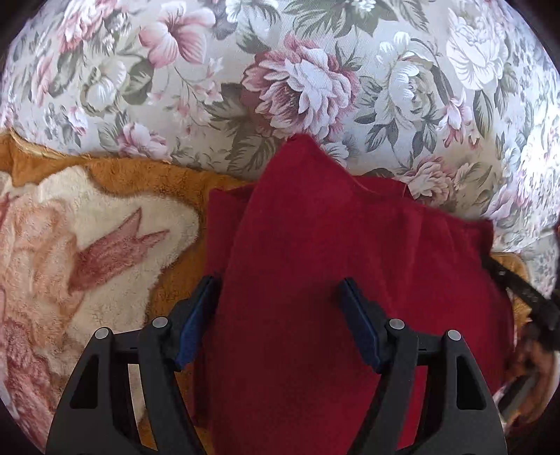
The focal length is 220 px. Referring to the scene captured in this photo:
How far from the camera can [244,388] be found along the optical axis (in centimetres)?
8.0

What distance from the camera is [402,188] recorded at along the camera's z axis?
16.9 centimetres

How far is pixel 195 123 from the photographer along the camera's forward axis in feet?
0.486

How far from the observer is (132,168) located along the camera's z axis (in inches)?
6.13

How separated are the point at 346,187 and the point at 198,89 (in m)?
0.130

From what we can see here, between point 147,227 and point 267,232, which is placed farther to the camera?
point 147,227

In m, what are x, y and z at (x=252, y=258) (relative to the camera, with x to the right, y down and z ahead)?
(-0.012, 0.014, 0.105)

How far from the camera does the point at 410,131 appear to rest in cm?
14.2

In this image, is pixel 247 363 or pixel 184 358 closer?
pixel 184 358

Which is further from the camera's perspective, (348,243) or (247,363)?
(348,243)

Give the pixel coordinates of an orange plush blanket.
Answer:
(87,252)

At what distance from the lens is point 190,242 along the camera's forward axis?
150mm

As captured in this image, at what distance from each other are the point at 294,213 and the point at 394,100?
124 mm

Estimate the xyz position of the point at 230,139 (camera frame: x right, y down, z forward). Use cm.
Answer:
(-3.7, -7.2, 16.0)

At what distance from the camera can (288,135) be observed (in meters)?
0.155

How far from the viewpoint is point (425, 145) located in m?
0.148

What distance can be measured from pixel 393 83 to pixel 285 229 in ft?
0.460

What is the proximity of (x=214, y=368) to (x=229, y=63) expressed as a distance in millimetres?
187
